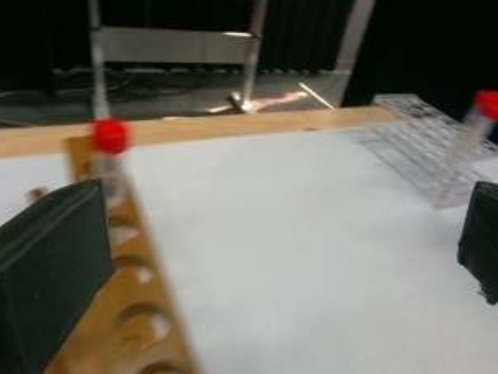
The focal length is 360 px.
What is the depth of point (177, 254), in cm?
29.9
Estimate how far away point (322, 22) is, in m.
2.43
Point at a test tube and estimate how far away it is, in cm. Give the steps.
Pixel: (487, 112)
Opposite edges: (454, 178), (497, 91)
Size in the image = sqrt((497 - 454)^2 + (178 - 91)^2) = 97 px
Real size ≈ 10.7 cm
Depth = focal length * real size / size in the image = 360 * 10.7 / 97 = 39.7 cm
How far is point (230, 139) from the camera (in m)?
0.47
